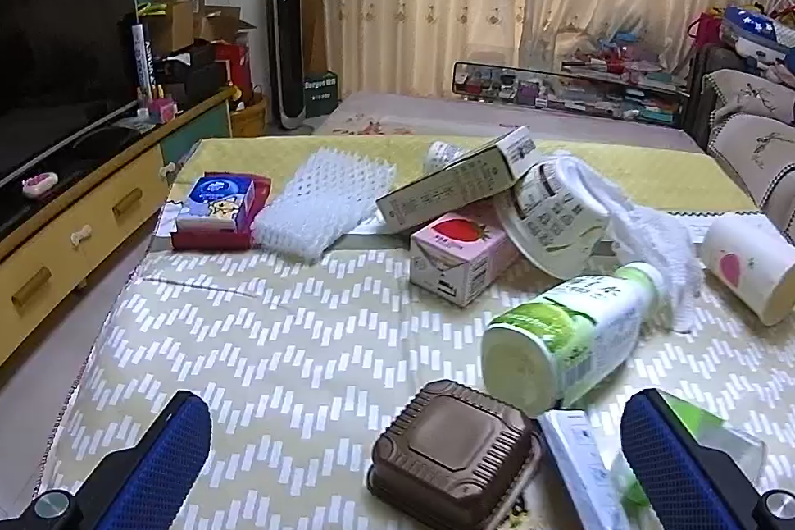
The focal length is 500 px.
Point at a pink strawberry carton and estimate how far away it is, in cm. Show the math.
Location: (461, 249)
Edges: (422, 289), (485, 226)
Span in the image = √((485 − 422)² + (289 − 226)²) = 89 px
Physical span ≈ 6.5 cm
Distance from the camera = focal length × physical span ÷ span in the image = 500 × 6.5 ÷ 89 = 36.5 cm
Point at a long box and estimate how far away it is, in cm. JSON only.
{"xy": [455, 175], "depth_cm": 37.0}
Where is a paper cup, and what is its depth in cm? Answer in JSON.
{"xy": [752, 264], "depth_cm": 33.0}
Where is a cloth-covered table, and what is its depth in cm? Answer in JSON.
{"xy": [266, 342], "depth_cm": 32.2}
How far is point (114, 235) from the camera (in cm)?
152.4
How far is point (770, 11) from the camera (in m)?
2.095
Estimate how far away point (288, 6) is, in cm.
224.1
